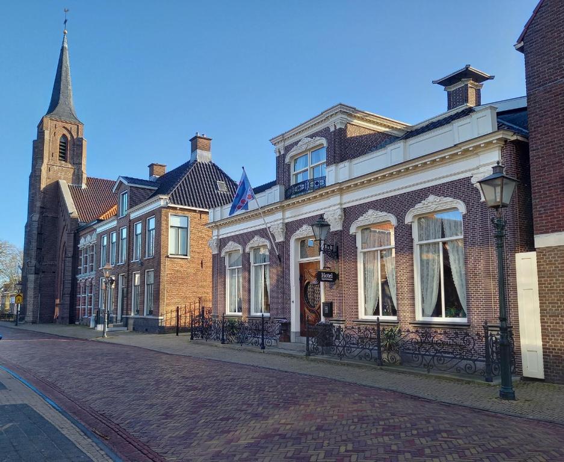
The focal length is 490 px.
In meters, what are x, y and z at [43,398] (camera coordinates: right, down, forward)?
(-4.72, 3.32, 9.72)

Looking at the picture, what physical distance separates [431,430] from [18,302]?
1651 inches

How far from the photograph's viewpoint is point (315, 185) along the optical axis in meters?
18.1

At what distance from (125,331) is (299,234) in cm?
1605

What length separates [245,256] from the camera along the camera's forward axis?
2166cm

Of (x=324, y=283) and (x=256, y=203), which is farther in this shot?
(x=256, y=203)

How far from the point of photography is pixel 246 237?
854 inches

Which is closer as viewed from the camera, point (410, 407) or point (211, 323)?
point (410, 407)

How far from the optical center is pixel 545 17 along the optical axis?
11156 mm

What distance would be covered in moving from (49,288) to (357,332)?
39.8 m

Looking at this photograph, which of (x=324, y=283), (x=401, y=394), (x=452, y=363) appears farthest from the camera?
(x=324, y=283)

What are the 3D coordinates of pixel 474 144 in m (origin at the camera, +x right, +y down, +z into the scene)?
(4.68, -2.11, 11.92)

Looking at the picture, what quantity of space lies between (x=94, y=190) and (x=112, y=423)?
44.1m

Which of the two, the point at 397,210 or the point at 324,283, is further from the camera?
the point at 324,283

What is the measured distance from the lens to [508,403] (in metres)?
8.51

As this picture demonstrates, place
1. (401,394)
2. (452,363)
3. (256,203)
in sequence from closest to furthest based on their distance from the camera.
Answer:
1. (401,394)
2. (452,363)
3. (256,203)

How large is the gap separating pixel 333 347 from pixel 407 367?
11.4 ft

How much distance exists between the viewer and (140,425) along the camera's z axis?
301 inches

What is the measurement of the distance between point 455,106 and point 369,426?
13963 millimetres

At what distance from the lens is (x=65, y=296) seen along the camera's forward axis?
43.5 metres

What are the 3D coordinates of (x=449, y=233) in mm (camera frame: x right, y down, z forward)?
(4390, 55, 12836)

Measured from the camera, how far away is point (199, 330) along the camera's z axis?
22125 mm

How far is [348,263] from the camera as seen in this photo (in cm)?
1608
